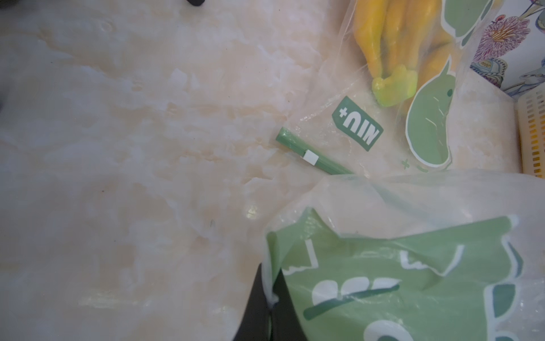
Prompt: Would it be wrong to say the yellow banana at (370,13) is in the right half of the picture?
Response: No

Prompt: Sweeping sideways from the photo's centre, which direction gets you to the yellow banana before you hit the edge, left or right?
Response: Right

